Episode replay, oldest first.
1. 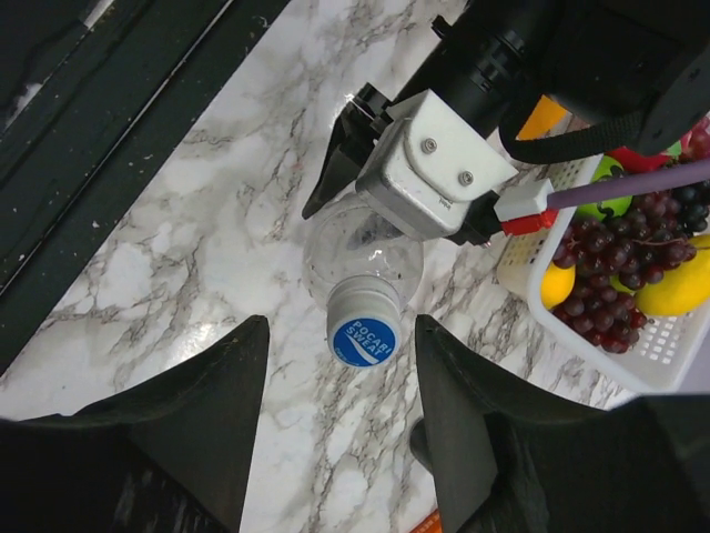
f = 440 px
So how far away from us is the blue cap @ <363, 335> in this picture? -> About 16.9 centimetres from the camera.
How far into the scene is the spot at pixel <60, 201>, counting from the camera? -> Roughly 34.4 centimetres.
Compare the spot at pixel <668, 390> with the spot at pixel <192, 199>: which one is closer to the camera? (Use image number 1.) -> Pretty sure it's the spot at pixel <192, 199>.
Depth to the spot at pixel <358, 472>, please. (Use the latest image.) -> 46.6 centimetres.
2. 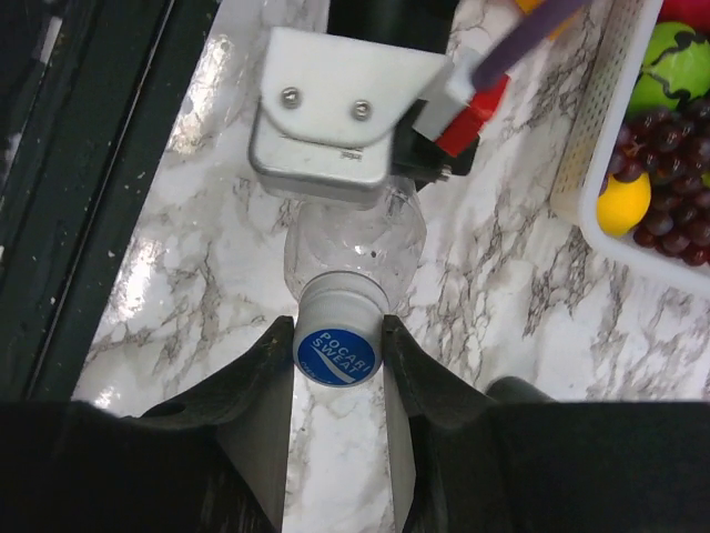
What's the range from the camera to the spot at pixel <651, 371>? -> It's roughly 47.5 centimetres from the lens.
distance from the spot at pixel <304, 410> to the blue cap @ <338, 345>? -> I get 29.7 centimetres.
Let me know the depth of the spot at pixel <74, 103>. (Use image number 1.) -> 34.0 centimetres or so.
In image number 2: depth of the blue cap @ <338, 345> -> The depth is 13.3 centimetres.
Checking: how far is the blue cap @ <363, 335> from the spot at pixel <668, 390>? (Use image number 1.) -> About 48.1 centimetres, straight-line.
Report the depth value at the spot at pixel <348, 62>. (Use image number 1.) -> The camera is 41.8 centimetres from the spot at pixel <348, 62>.
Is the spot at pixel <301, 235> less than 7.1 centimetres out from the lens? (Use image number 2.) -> no
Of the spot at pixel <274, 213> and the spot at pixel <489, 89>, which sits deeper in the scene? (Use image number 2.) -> The spot at pixel <274, 213> sits farther back.
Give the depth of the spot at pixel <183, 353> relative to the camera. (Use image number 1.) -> 38.8 centimetres, roughly.
